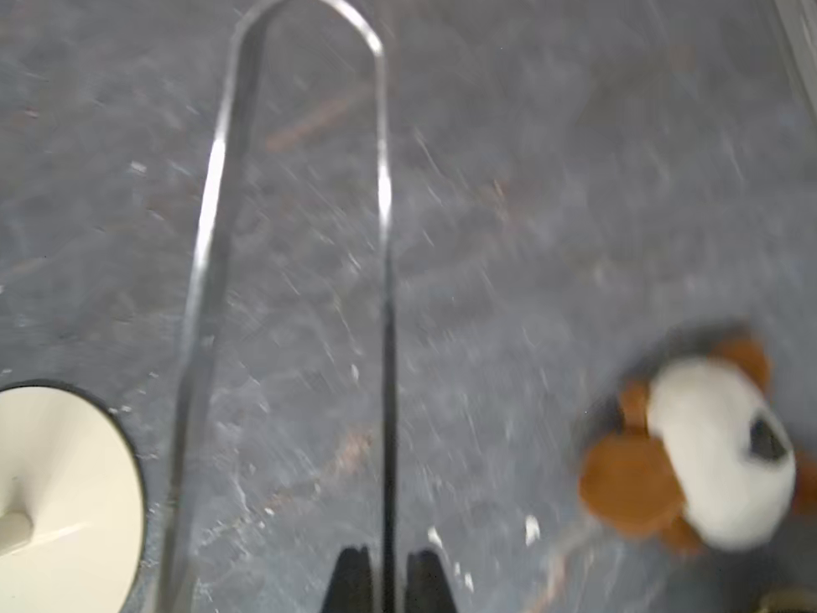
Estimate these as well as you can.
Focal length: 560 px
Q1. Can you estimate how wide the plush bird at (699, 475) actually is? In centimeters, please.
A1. That'd be about 9.1 centimeters.

